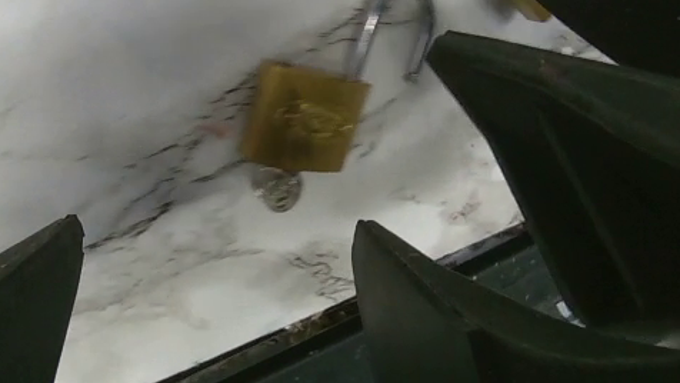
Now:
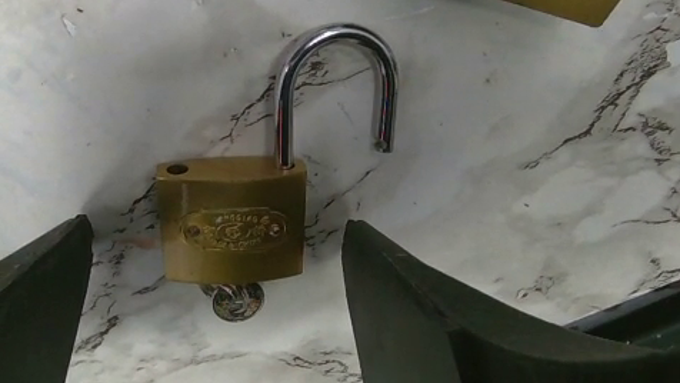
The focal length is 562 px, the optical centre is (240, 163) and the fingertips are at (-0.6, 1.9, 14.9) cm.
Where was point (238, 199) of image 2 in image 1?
[325, 97]
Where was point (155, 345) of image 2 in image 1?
[192, 235]
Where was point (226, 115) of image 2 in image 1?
[317, 31]
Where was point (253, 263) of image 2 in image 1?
[318, 154]
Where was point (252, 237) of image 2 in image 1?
[326, 131]
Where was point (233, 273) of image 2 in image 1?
[301, 160]
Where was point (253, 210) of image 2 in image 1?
[332, 109]
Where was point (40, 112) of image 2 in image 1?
out of view
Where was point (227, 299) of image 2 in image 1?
[278, 190]
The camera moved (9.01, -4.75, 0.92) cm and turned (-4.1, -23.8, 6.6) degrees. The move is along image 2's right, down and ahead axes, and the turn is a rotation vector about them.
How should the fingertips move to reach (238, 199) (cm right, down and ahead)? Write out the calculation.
Match in image 1: (325, 97)
Lens distortion: small
With the camera's turn undone = (325, 97) rotated by (4.1, 23.8, -6.6) degrees = (586, 14)
Parallax in x = 586 − 238 = 348 px
Pixels from centre = 586 − 240 = 346 px
Depth = (focal length × move right − pixels from centre × move ahead) / parallax = (562 × 9.01 − 346 × 0.92) / 348 = (5063.62 − 318.32) / 348 = 4745.3 / 348 = 13.6 cm
Right of the camera = (x − centre x) × depth / focal length = (238 − 240) × 13.6 / 562 = 0.0 cm
Down from the camera = (y − centre y) × depth / focal length = (199 − 163) × 13.6 / 562 = 0.9 cm
Offset = (right, down, depth) − fingertips = (0.0, 0.9, 13.6) − (-0.6, 1.9, 14.9) = (0.6, -1.0, -1.3) cm
Between the fingers? maybe
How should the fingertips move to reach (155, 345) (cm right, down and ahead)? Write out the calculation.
Match in image 1: (192, 235)
Lens distortion: small
With the camera's turn undone = (192, 235) rotated by (4.1, 23.8, -6.6) degrees = (439, 188)
Parallax in x = 439 − 155 = 284 px
Pixels from centre = 439 − 240 = 199 px
Depth = (focal length × move right − pixels from centre × move ahead) / parallax = (562 × 9.01 − 199 × 0.92) / 284 = (5063.62 − 183.08) / 284 = 4880.54 / 284 = 17.2 cm
Right of the camera = (x − centre x) × depth / focal length = (155 − 240) × 17.2 / 562 = -2.6 cm
Down from the camera = (y − centre y) × depth / focal length = (345 − 163) × 17.2 / 562 = 5.6 cm
Offset = (right, down, depth) − fingertips = (-2.6, 5.6, 17.2) − (-0.6, 1.9, 14.9) = (-2.0, 3.7, 2.3) cm
Between the fingers? no
